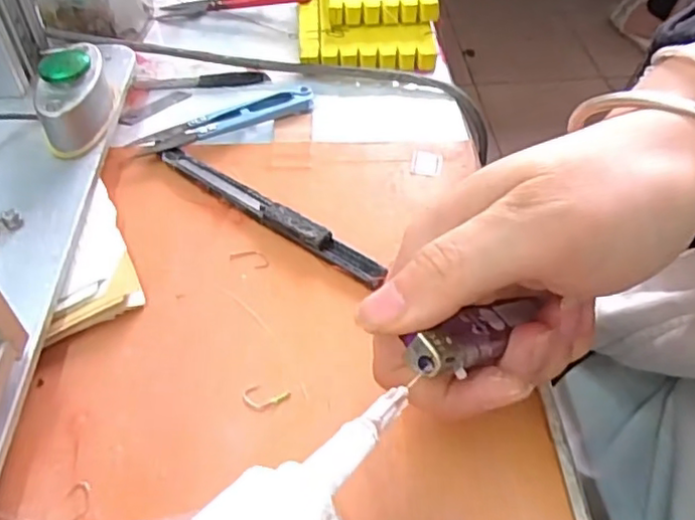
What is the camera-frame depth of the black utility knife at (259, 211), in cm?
28.7
